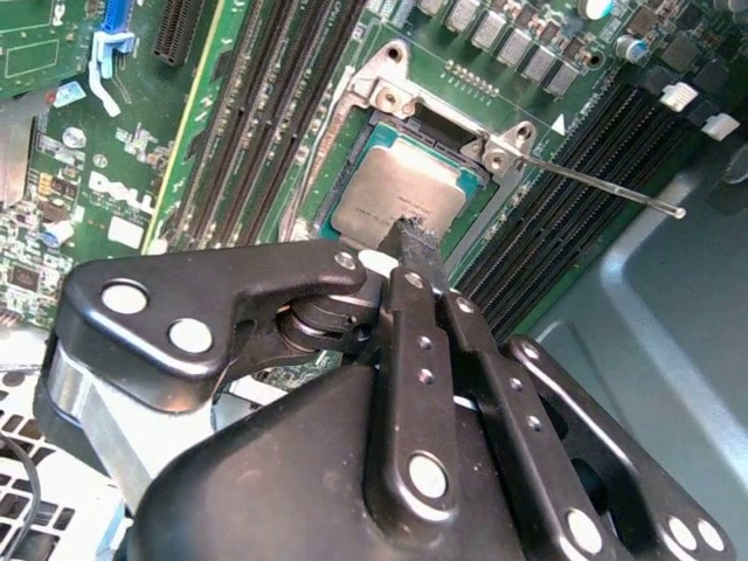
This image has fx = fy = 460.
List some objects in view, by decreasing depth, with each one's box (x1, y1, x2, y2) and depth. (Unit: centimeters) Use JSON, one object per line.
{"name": "silver capacitor", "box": [40, 220, 75, 249], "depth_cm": 18.7}
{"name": "black expansion slot", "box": [457, 83, 693, 342], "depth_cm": 17.2}
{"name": "green motherboard", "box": [0, 0, 748, 338], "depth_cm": 17.2}
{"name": "black expansion slot", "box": [214, 0, 334, 245], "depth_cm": 15.9}
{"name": "black expansion slot", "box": [240, 0, 366, 245], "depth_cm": 15.6}
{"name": "black expansion slot", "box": [192, 0, 299, 244], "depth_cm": 15.2}
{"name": "silver capacitor", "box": [615, 35, 649, 64], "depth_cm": 14.9}
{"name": "black expansion slot", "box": [153, 0, 203, 67], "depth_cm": 14.4}

